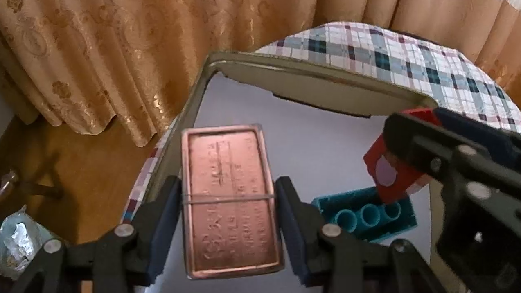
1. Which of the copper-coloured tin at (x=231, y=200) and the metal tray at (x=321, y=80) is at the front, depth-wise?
Pretty sure it's the copper-coloured tin.
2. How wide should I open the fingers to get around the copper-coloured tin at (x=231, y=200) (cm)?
4.1 cm wide.
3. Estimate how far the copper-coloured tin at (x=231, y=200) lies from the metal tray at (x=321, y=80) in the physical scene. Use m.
They're about 0.125 m apart.
